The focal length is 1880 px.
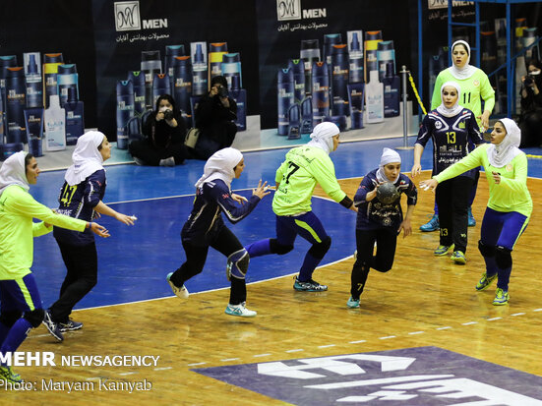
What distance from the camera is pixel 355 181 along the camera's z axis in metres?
29.9

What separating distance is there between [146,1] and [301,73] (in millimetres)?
4043

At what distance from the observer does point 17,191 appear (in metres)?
14.3

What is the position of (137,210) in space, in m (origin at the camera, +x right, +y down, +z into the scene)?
(-1.91, 0.11, 26.81)

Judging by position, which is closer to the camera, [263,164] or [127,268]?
[127,268]

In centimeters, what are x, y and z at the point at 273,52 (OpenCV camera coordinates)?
(6, -291, 3634)

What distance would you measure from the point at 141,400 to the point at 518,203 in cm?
534

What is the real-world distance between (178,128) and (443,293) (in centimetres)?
1593

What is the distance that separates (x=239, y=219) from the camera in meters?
16.5

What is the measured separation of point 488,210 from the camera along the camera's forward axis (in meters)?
17.7

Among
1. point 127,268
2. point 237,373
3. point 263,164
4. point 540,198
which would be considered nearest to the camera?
point 237,373

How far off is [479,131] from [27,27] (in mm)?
13523

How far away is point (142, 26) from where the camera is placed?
34.2m

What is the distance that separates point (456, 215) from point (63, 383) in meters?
7.68

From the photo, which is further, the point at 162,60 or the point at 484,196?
the point at 162,60

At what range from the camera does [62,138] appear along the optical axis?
33813 mm

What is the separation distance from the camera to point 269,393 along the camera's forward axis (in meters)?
13.3

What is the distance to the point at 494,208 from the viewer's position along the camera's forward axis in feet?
57.6

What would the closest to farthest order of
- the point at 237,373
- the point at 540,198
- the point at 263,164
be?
1. the point at 237,373
2. the point at 540,198
3. the point at 263,164

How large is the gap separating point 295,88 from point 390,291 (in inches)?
730

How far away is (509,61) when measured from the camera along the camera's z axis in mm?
35610

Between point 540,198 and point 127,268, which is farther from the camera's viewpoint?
point 540,198

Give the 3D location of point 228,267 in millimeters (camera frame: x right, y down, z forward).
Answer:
(-383, 587, 16995)
